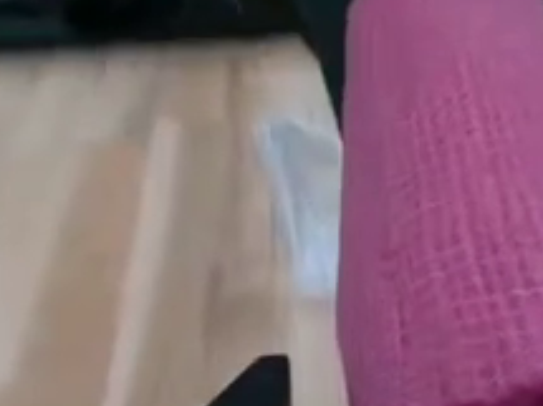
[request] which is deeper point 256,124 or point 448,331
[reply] Point 256,124, it's more distant.
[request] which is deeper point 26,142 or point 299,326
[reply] Point 26,142, it's more distant.
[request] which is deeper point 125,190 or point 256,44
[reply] Point 256,44, it's more distant.
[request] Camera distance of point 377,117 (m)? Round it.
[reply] It's roughly 0.12 metres from the lens.
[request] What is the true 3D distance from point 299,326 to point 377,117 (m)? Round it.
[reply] 0.29 metres
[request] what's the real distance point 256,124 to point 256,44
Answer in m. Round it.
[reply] It's about 0.10 metres.
